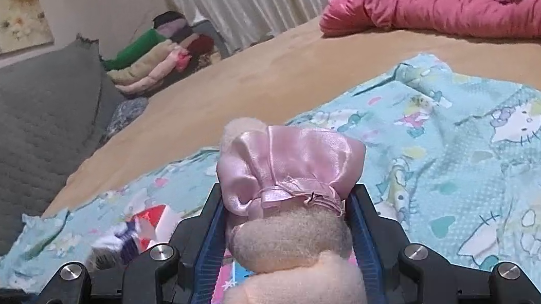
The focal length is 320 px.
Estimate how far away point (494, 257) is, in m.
0.210
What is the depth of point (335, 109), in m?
0.638
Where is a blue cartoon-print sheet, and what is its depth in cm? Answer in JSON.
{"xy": [488, 171], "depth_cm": 29.8}
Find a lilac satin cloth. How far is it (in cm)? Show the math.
Location: (313, 166)
Edge pixels: (217, 174), (363, 167)
Size in pixels = √((363 - 217)² + (174 - 167)²) = 146 px
Physical size ≈ 5.2 cm
Distance = focal length · physical size / size in pixels = 320 · 5.2 / 146 = 11.4 cm
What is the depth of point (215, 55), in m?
2.518
